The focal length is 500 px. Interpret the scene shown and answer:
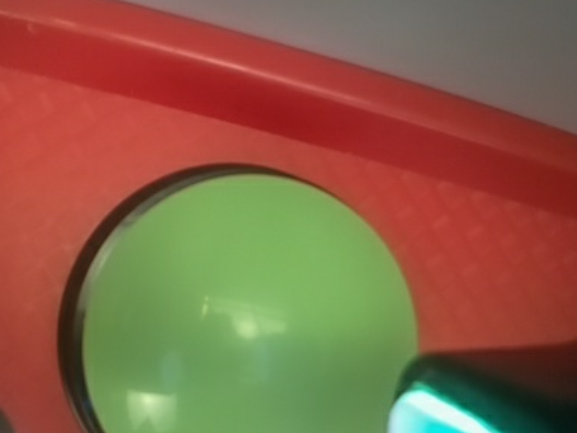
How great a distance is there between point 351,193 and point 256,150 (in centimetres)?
3.1

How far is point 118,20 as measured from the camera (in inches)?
5.08

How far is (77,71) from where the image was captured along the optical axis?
131 millimetres

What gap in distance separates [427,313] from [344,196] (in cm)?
4.2

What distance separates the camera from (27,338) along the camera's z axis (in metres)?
0.119

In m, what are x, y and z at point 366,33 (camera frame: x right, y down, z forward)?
(0.023, -0.054, 0.153)

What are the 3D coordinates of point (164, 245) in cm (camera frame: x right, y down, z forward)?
(-2.6, 0.6, 10.4)

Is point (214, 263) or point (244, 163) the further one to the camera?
point (244, 163)

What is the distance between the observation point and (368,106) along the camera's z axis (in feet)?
0.472

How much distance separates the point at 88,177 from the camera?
0.130 m

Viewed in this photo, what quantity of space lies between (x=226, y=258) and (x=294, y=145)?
5.2 cm

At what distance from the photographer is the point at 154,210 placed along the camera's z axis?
104mm

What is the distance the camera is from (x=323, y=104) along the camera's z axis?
0.467 ft

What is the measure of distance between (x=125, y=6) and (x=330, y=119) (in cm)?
6.4

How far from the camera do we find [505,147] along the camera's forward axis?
0.507ft

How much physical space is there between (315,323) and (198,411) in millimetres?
32

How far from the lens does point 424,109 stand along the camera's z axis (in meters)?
0.149

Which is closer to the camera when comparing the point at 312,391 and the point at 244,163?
the point at 312,391

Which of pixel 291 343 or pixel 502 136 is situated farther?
pixel 502 136

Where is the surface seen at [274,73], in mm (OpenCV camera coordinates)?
(-3, -39, 138)
